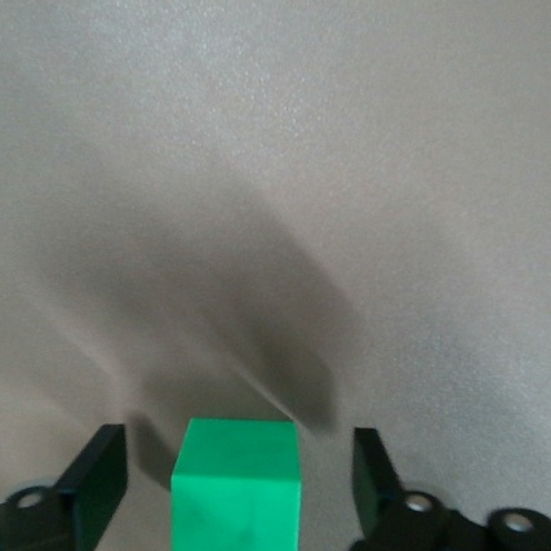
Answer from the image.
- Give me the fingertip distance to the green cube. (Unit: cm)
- The separation between the fingertips and the green cube measures 4.3 centimeters.
